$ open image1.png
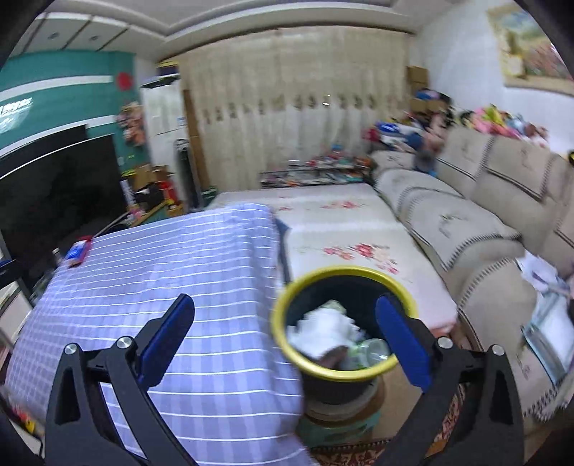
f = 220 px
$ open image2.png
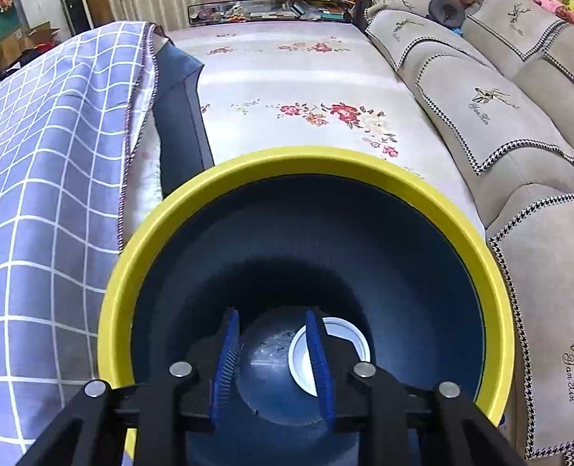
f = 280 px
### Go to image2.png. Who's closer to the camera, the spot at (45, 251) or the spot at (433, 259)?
The spot at (45, 251)

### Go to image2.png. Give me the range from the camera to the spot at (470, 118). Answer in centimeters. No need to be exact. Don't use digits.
Seventy-three centimetres

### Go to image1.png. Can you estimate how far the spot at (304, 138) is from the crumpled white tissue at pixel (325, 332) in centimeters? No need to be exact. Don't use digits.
Two hundred seventy-nine centimetres

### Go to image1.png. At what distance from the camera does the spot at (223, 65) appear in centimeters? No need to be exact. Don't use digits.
Two hundred twenty centimetres

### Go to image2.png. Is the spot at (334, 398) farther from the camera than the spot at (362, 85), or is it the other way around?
The spot at (362, 85)

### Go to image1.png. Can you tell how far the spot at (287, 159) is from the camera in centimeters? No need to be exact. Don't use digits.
Two hundred eighty-six centimetres

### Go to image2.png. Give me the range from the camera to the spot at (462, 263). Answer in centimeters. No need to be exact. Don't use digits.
Sixteen centimetres

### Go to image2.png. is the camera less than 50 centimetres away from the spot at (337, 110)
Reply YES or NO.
NO

